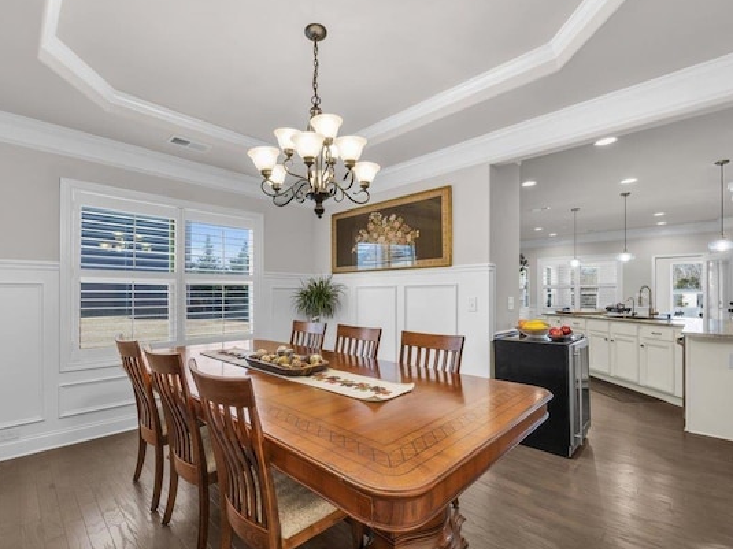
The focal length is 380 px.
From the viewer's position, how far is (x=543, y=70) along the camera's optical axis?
7.92 feet

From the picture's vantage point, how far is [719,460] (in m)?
3.02

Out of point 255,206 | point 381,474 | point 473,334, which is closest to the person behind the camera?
point 381,474

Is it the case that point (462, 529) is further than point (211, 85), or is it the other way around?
point (211, 85)

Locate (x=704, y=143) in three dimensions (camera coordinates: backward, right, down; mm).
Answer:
(-3760, 3177, -1243)

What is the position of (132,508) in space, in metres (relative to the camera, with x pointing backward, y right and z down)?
(-2.17, -1.40, 1.40)

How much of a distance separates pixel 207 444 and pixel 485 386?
1553mm

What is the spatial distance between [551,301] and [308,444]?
33.5ft

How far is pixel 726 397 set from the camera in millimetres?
3456

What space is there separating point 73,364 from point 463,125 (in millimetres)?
3889

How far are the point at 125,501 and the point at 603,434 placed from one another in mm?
3823

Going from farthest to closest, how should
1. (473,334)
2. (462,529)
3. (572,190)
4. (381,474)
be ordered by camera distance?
1. (572,190)
2. (473,334)
3. (462,529)
4. (381,474)

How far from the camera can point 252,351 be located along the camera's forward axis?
2.94 m

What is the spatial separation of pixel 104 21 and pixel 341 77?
1374 mm

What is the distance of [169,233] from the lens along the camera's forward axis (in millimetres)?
3755

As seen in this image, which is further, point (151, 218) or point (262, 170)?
point (151, 218)

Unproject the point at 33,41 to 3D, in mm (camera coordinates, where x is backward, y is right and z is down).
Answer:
(-1985, -1869, -1304)

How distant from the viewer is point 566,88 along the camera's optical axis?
2637 mm

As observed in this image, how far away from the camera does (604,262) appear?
9.24 meters

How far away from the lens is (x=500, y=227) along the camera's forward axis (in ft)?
12.0

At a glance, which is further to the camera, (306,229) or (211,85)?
(306,229)

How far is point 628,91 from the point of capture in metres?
2.69

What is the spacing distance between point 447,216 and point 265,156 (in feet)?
6.90
